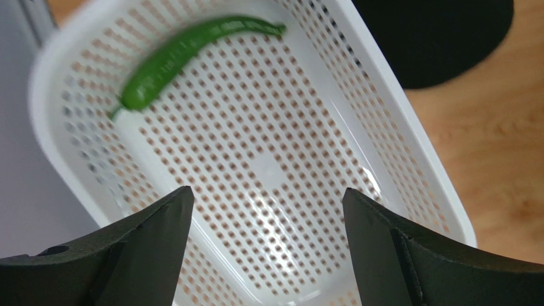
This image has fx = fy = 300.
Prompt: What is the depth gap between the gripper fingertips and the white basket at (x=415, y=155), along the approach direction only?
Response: Roughly 7.4 centimeters ahead of the tips.

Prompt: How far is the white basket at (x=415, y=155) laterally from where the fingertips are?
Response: 11.5 centimeters right.

